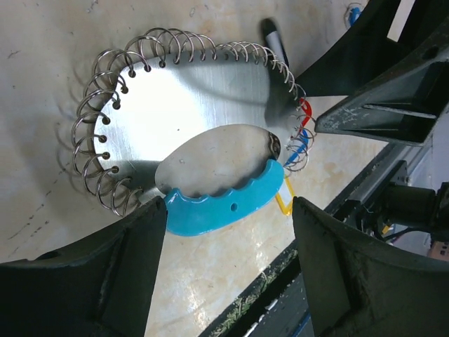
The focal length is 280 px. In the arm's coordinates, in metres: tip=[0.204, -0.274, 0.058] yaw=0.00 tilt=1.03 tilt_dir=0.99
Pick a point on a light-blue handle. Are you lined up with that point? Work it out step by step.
Light-blue handle: pixel (192, 217)
Spot straight below the gripper: (188, 195)
Error right in the picture ≈ 0.002 m
Error up in the picture ≈ -0.015 m
Picture right, in the arm's axes = (cos(yaw), sin(yaw)) = (cos(0.00), sin(0.00)) = (1.000, 0.000)
Picture up, in the arm's axes = (-sin(yaw), cos(yaw)) = (0.000, 1.000)
Move = error right × picture right + error up × picture up = 0.002 × (1.000, 0.000) + (-0.015) × (0.000, 1.000) = (0.002, -0.015) m
Goal = tip + move = (0.204, -0.274) + (0.002, -0.015) = (0.206, -0.289) m
Distance to move = √(0.002² + (-0.015)²) = 0.015 m
Lined up (within 0.02 m)? 0.015 < 0.02, so yes
